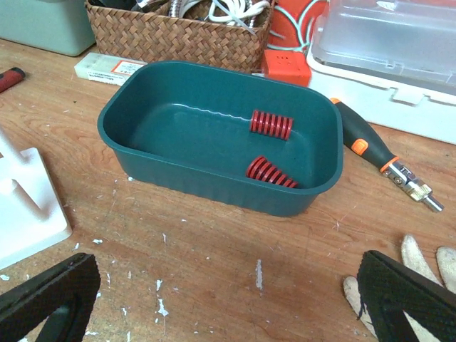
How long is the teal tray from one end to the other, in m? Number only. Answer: 0.244
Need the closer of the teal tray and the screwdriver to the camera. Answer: teal tray
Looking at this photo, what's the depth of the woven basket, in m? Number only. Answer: 0.385
